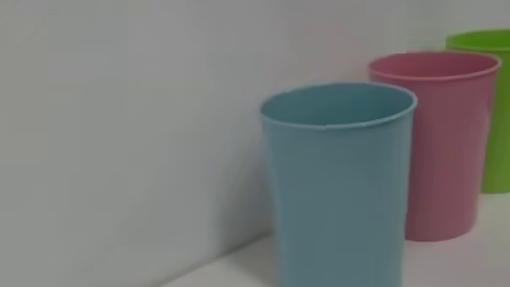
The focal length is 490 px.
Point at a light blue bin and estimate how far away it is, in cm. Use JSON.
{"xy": [340, 175], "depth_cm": 46.6}
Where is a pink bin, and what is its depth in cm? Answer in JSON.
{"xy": [452, 122], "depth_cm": 58.3}
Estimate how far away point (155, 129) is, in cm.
56.4
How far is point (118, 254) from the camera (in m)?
0.590
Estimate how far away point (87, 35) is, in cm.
48.7
